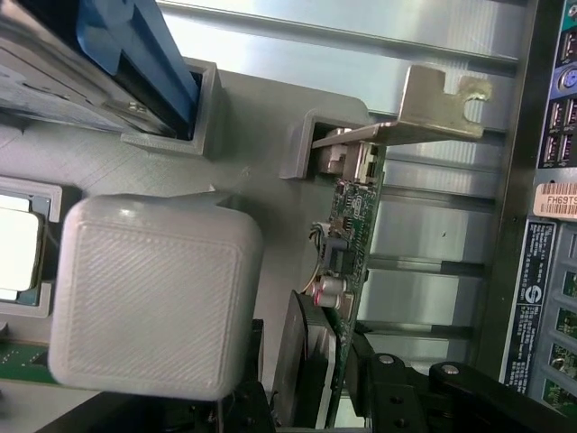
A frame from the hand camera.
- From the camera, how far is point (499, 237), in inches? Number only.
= 8
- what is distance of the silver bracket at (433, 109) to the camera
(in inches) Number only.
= 3
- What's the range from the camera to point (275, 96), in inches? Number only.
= 7
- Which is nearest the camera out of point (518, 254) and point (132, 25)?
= point (132, 25)
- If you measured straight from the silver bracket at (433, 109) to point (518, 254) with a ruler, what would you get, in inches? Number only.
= 7
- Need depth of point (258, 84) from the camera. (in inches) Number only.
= 7
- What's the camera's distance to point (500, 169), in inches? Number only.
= 8
